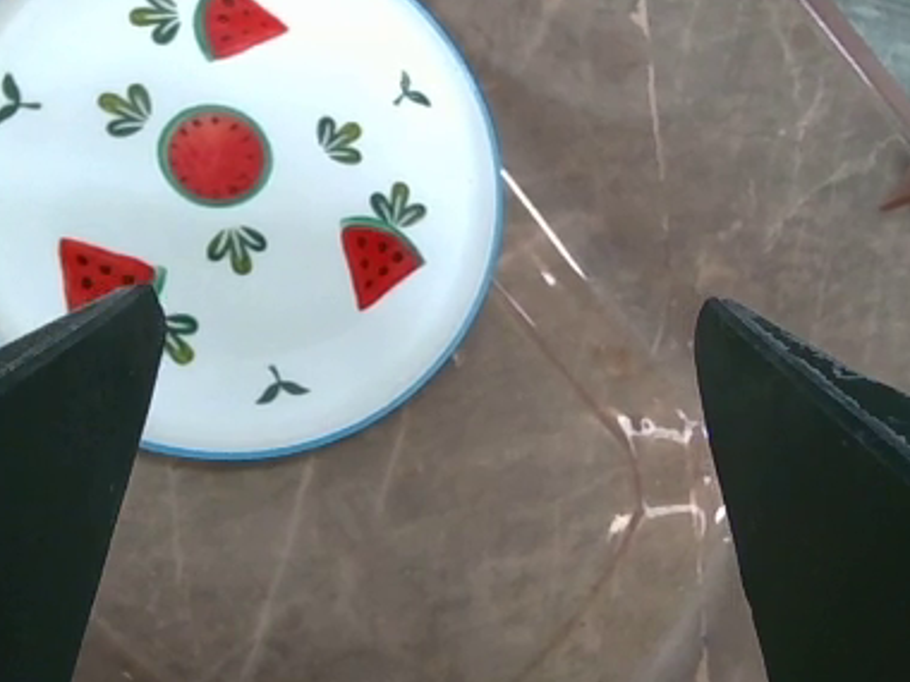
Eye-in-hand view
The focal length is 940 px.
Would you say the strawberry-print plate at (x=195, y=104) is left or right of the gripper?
Left.
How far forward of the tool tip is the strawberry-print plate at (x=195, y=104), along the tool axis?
Approximately 169 millimetres.
